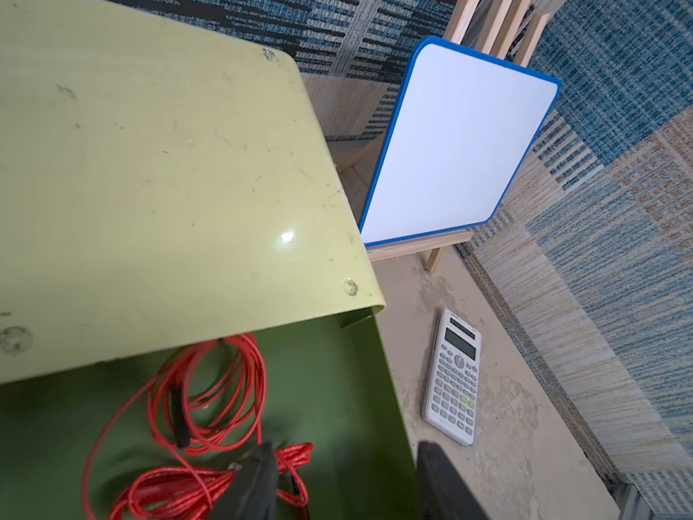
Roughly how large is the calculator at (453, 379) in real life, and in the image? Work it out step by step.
Physical size ≈ 16.8 cm
Edge pixels: (447, 435), (460, 317)
Size in pixels = √((460 - 447)² + (435 - 317)²) = 119 px
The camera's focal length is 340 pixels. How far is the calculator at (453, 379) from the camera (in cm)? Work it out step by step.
Distance = focal length · physical size / size in pixels = 340 · 16.8 / 119 = 48.0 cm
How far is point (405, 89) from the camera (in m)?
0.30
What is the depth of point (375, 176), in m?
0.35
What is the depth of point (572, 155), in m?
0.53
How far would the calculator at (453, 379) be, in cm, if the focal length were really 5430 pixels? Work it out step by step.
Distance = focal length · physical size / size in pixels = 5430 · 16.8 / 119 = 766.6 cm
